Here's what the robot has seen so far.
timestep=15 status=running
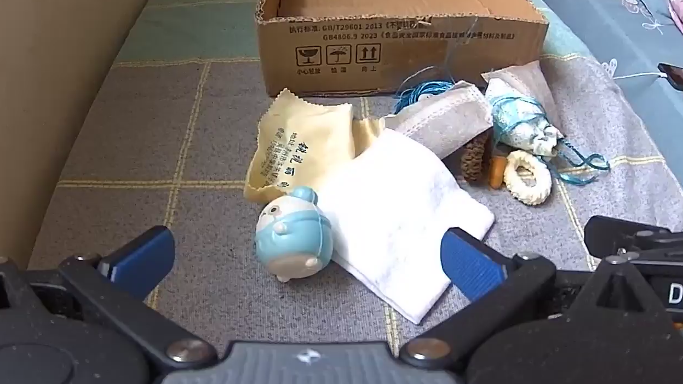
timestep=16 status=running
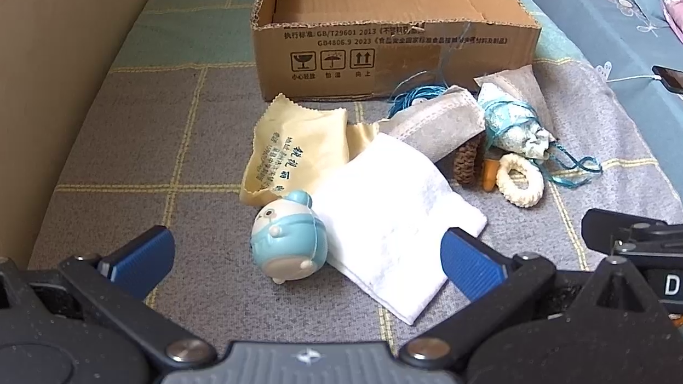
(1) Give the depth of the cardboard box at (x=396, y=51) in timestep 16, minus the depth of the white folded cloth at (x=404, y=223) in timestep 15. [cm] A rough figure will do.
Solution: 8 centimeters
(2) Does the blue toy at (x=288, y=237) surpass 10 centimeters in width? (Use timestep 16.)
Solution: no
